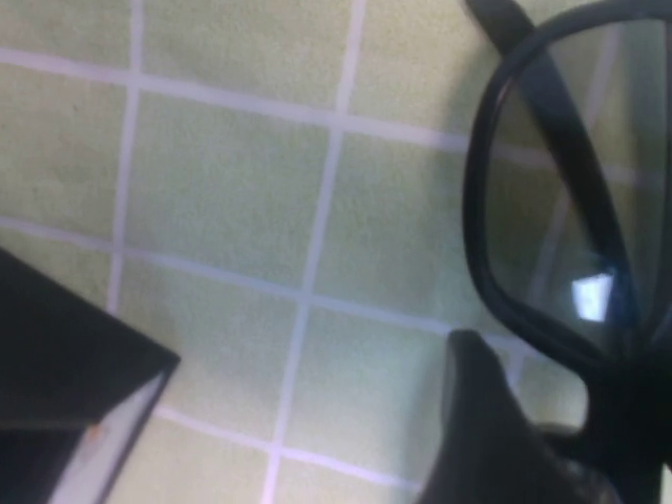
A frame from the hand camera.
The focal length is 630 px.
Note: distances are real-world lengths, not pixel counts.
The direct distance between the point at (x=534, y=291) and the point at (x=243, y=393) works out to 0.077 m.
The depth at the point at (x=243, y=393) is 0.162 m.
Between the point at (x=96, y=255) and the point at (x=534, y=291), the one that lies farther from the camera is the point at (x=96, y=255).
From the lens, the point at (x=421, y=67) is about 0.125 m away.
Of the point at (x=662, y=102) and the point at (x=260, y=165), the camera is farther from the point at (x=260, y=165).
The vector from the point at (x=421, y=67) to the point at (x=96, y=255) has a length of 0.087 m.
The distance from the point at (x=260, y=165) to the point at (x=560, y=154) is 0.060 m.
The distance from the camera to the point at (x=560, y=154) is 0.121 m.
